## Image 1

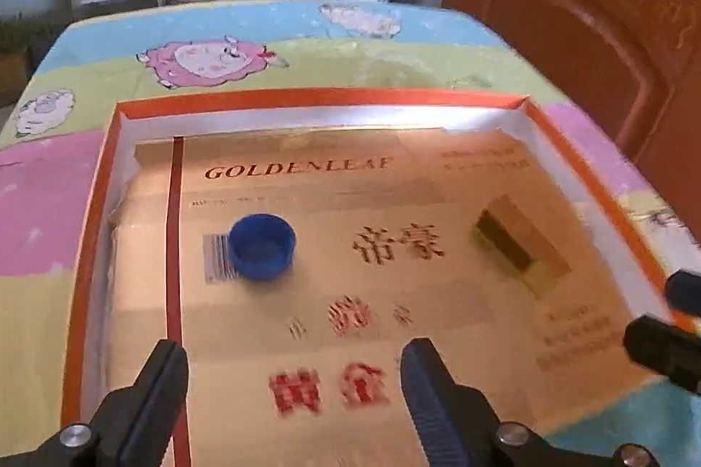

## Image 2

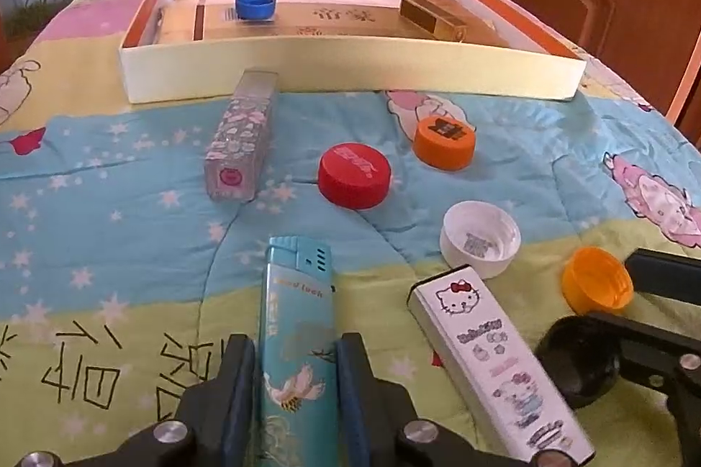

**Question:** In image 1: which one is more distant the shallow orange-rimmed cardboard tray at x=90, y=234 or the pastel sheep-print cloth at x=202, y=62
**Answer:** Comparing how far the shallow orange-rimmed cardboard tray at x=90, y=234 and the pastel sheep-print cloth at x=202, y=62 are from the camera, the farther is the pastel sheep-print cloth.

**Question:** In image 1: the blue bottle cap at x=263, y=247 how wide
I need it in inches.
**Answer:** The blue bottle cap at x=263, y=247 has a width of 1.3 inches.

